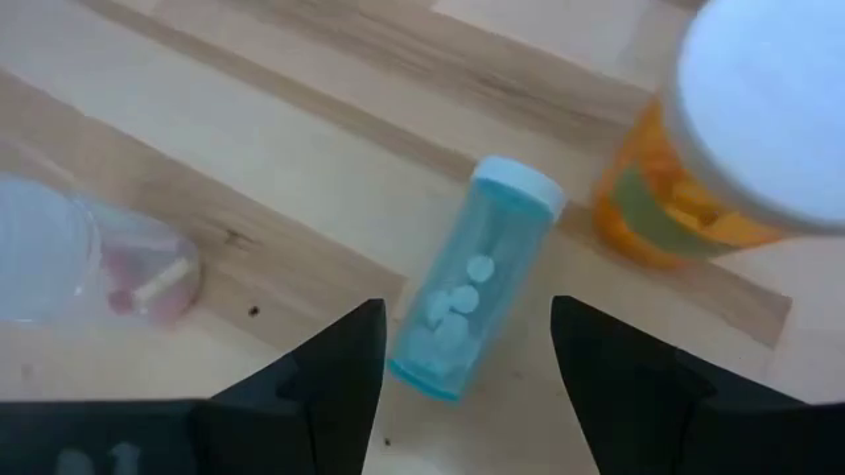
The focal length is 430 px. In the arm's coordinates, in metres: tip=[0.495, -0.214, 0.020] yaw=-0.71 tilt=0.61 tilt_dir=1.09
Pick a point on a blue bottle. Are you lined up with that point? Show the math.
Blue bottle: pixel (465, 300)
Where the gripper would land if lowered straight down: (467, 318)
Gap right in the picture ≈ 0.000 m
Gap up in the picture ≈ 0.005 m
Picture right, in the arm's axes = (cos(yaw), sin(yaw)) = (cos(-0.71), sin(-0.71)) = (0.758, -0.652)
Picture up, in the arm's axes = (-sin(yaw), cos(yaw)) = (0.652, 0.758)
Move = gap right × picture right + gap up × picture up = 0.000 × (0.758, -0.652) + 0.005 × (0.652, 0.758) = (0.003, 0.004) m
Goal = tip + move = (0.495, -0.214) + (0.003, 0.004) = (0.498, -0.210) m
Length of the move = √(0.003² + 0.004²) = 0.005 m
Lined up (within 0.02 m)? 0.005 < 0.02, so yes
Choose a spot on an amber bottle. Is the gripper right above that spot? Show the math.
Amber bottle: pixel (687, 198)
Where the gripper would land if lowered straight down: (467, 318)
Gap right in the picture ≈ 0.042 m
Gap up in the picture ≈ 0.018 m
Picture right, in the arm's axes = (cos(yaw), sin(yaw)) = (cos(-0.71), sin(-0.71)) = (0.758, -0.652)
Picture up, in the arm's axes = (-sin(yaw), cos(yaw)) = (0.652, 0.758)
Move = gap right × picture right + gap up × picture up = 0.042 × (0.758, -0.652) + 0.018 × (0.652, 0.758) = (0.044, -0.014) m
Goal = tip + move = (0.495, -0.214) + (0.044, -0.014) = (0.539, -0.228) m
Length of the move = √(0.044² + (-0.014)²) = 0.046 m
Lined up (within 0.02 m)? 0.046 ≥ 0.02, so no
